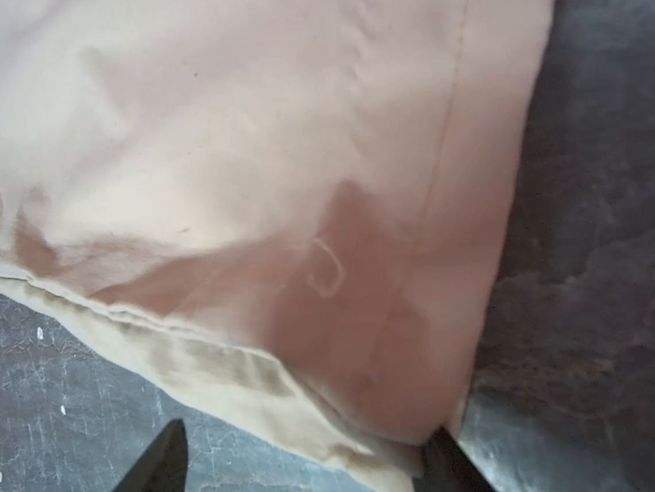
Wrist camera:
distance from fingertips to the cloth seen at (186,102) (inches): 4.1
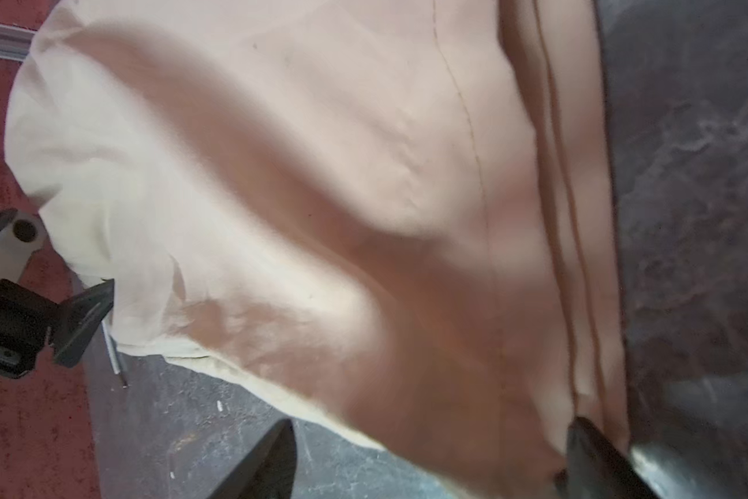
distance from fingertips to the cloth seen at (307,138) (inches): 4.3
